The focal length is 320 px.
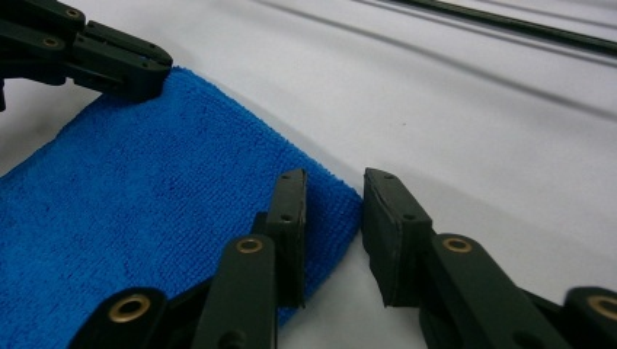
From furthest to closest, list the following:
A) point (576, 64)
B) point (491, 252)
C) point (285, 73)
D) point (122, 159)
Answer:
point (285, 73)
point (122, 159)
point (576, 64)
point (491, 252)

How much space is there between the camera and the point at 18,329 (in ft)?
0.327

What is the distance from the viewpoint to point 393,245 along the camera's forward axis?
0.233 feet

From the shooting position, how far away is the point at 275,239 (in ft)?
0.232

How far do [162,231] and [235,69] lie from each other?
101mm

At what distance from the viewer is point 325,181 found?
3.84 inches

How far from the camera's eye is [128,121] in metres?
0.154

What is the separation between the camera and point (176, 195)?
114mm

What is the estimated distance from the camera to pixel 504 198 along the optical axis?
103 millimetres

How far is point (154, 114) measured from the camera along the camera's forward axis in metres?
0.153

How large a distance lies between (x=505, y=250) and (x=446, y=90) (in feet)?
0.215

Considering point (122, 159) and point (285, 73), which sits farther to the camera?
point (285, 73)

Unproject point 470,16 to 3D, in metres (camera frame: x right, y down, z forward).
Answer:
(0.073, -0.071, 0.141)

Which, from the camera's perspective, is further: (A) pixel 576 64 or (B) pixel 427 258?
(A) pixel 576 64

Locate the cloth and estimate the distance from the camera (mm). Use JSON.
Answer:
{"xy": [146, 189], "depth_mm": 122}

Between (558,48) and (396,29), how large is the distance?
65 millimetres

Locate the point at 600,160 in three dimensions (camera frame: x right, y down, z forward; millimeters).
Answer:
(93, -4, 100)

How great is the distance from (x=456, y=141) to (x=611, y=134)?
0.047 m
